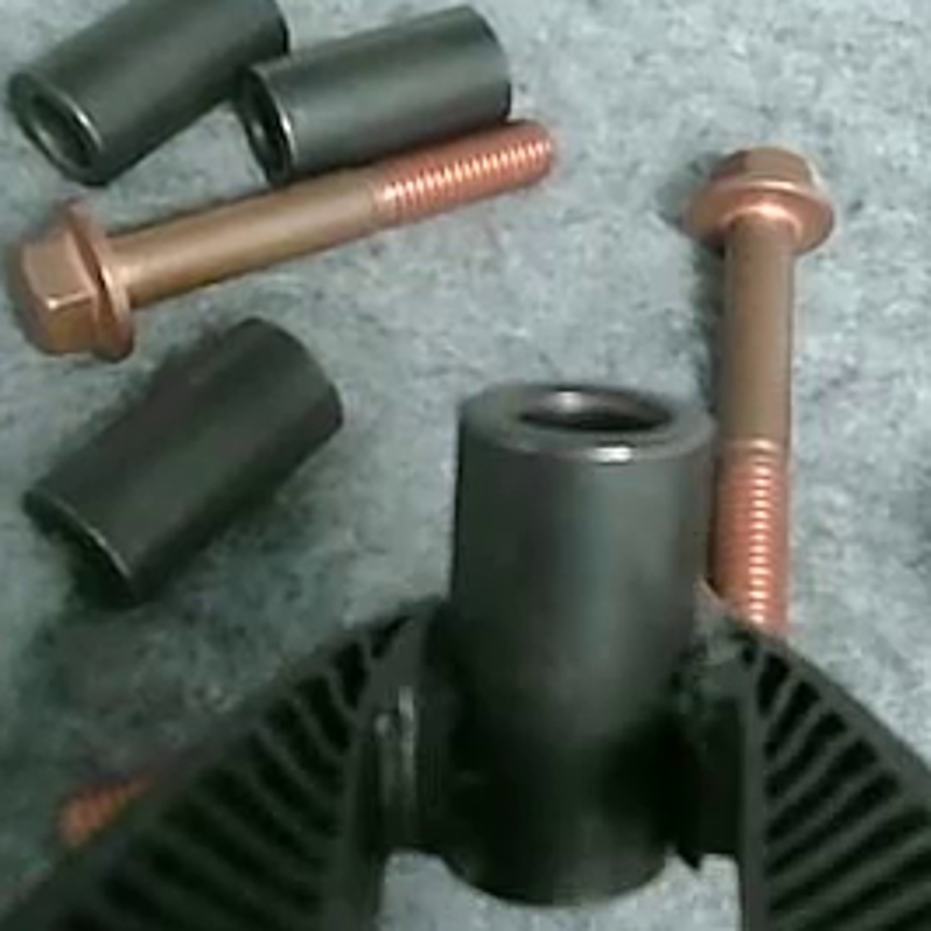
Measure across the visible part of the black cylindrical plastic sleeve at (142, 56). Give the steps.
True size ≈ 1.6 cm
Edges: (113, 14), (187, 120)
Apparent size = sqrt((187 - 113)^2 + (120 - 14)^2) = 129 px
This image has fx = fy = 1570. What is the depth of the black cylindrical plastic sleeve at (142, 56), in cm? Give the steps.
Depth = focal length * true size / apparent size = 1570 * 1.6 / 129 = 19.5 cm
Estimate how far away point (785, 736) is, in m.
0.111
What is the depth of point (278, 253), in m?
0.198
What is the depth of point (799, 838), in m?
0.100
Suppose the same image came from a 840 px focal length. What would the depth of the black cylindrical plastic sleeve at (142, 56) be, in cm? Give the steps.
Depth = focal length * true size / apparent size = 840 * 1.6 / 129 = 10.4 cm
